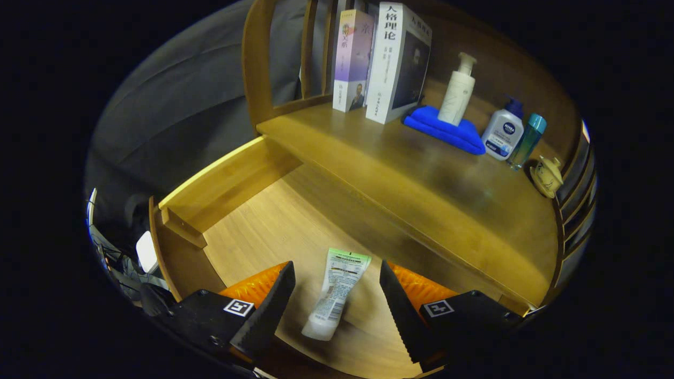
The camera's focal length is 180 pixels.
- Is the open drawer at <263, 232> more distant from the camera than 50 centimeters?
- no
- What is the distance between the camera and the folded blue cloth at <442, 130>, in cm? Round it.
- roughly 21 centimeters
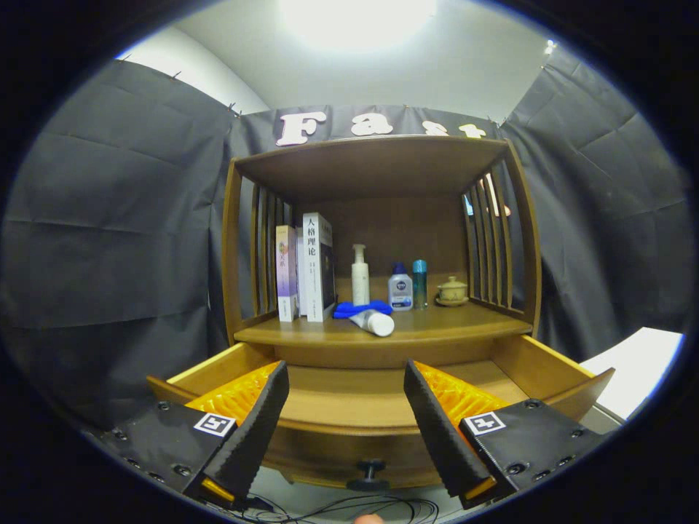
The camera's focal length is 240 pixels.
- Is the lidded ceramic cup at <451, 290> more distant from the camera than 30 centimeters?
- yes
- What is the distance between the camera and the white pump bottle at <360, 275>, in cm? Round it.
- roughly 58 centimeters
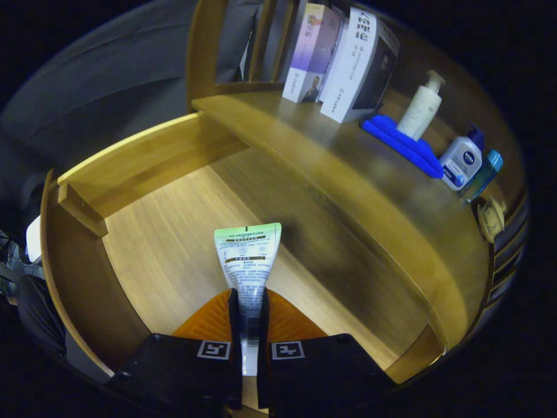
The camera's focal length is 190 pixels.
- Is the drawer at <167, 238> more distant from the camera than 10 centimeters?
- yes
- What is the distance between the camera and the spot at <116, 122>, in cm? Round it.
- roughly 45 centimeters
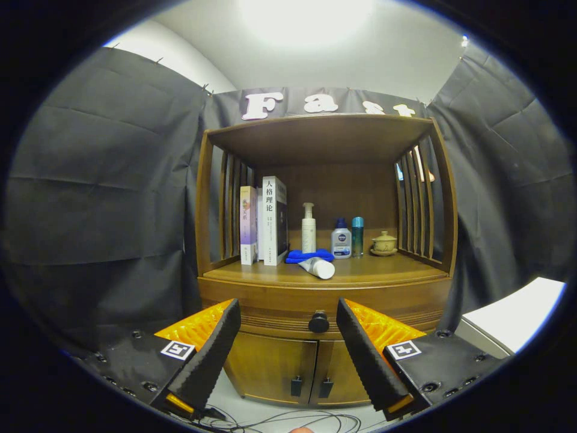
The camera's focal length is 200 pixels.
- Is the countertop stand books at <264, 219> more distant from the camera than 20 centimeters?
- yes
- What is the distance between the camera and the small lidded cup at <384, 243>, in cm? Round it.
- roughly 54 centimeters
